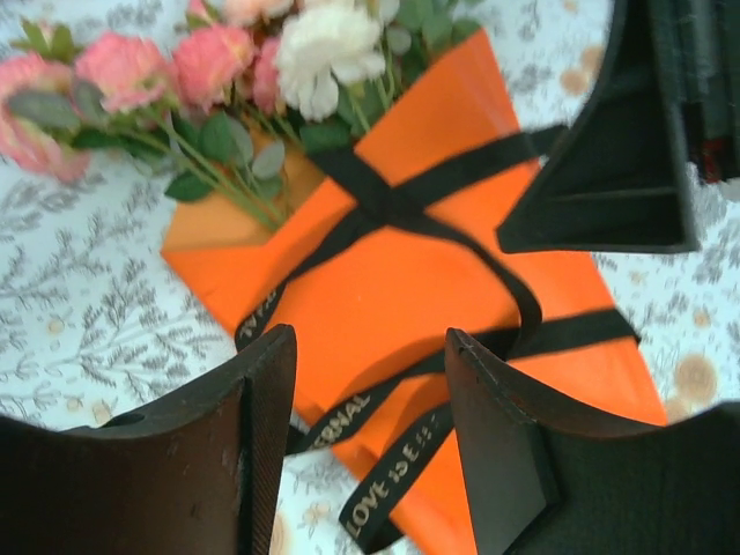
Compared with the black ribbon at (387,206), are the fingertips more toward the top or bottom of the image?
Bottom.
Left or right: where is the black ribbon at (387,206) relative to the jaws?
Right.
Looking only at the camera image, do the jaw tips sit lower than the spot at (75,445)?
No.
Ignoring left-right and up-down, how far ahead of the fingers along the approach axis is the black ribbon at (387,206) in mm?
159mm.
